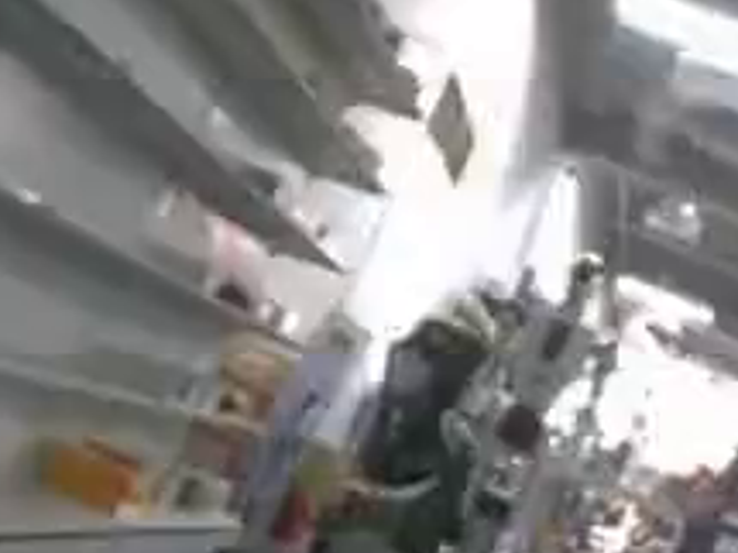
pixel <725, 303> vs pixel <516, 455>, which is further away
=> pixel <725, 303>
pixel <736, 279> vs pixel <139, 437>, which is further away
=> pixel <736, 279>
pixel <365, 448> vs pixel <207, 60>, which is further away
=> pixel <365, 448>
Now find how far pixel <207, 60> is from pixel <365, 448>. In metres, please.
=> approx. 2.62 metres
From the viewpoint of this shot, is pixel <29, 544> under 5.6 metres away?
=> yes
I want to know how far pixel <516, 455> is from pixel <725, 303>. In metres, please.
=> approx. 3.80 metres
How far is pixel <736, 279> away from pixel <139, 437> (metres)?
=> approx. 5.58 metres
